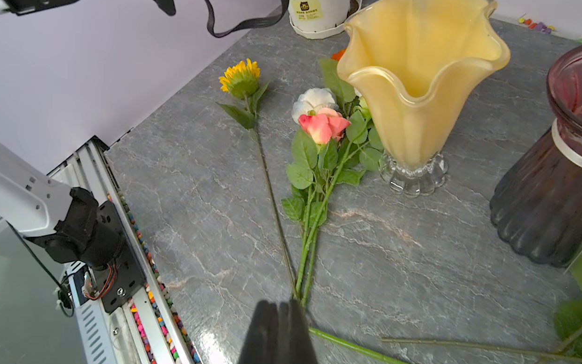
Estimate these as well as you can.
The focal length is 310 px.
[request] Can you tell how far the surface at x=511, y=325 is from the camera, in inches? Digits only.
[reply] 14.4
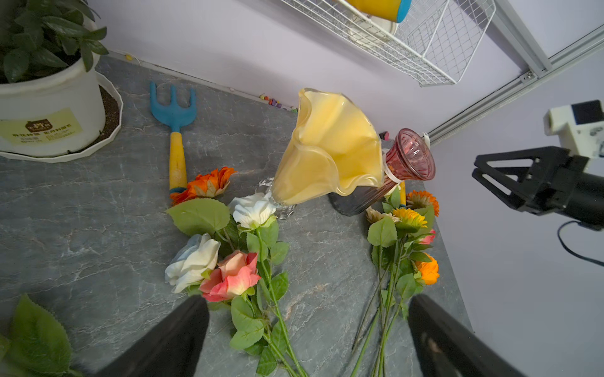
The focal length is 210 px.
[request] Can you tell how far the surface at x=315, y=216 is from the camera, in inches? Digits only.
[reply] 19.0
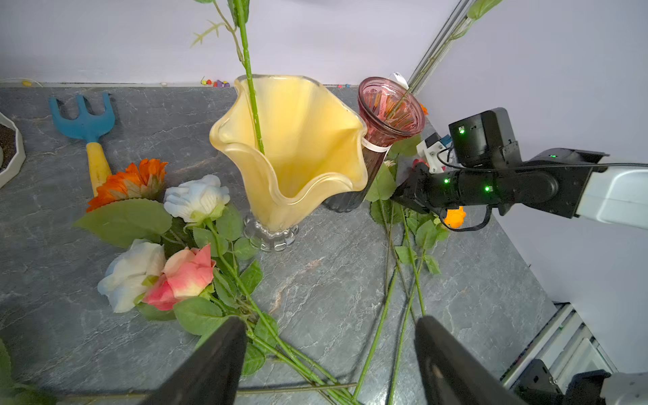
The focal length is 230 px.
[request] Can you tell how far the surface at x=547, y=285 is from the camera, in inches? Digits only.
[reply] 22.2
